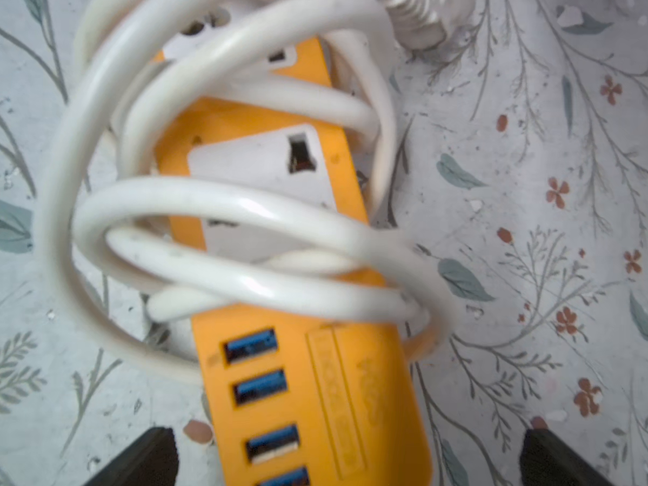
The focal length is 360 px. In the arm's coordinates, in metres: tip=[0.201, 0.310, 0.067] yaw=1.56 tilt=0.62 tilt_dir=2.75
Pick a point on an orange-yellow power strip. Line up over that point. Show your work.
Orange-yellow power strip: pixel (322, 444)
Going straight down, the gripper lands at: (351, 451)
Offset right in the image: about -0.008 m
Offset up in the image: about 0.005 m
Image right, in the arm's axes = (cos(yaw), sin(yaw)) = (cos(1.56), sin(1.56)) = (0.011, 1.000)
Image up, in the arm's axes = (-sin(yaw), cos(yaw)) = (-1.000, 0.011)
Move = offset right * image right + offset up * image up = -0.008 * (0.011, 1.000) + 0.005 * (-1.000, 0.011) = (-0.005, -0.008) m
New position = tip + move = (0.201, 0.310) + (-0.005, -0.008) = (0.196, 0.302) m
Distance to move = sqrt((-0.005)^2 + (-0.008)^2) = 0.009 m
Lined up to begin with (within 0.02 m)? 0.009 < 0.02, so yes
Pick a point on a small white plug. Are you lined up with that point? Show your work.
Small white plug: pixel (431, 6)
Going straight down, the gripper lands at: (351, 451)
Offset right in the image: about 0.032 m
Offset up in the image: about 0.131 m
Image right, in the arm's axes = (cos(yaw), sin(yaw)) = (cos(1.56), sin(1.56)) = (0.011, 1.000)
Image up, in the arm's axes = (-sin(yaw), cos(yaw)) = (-1.000, 0.011)
Move = offset right * image right + offset up * image up = 0.032 * (0.011, 1.000) + 0.131 * (-1.000, 0.011) = (-0.131, 0.033) m
New position = tip + move = (0.201, 0.310) + (-0.131, 0.033) = (0.070, 0.343) m
Distance to move = sqrt((-0.131)^2 + 0.033^2) = 0.135 m
Lined up (within 0.02 m)? 0.135 >= 0.02, so no
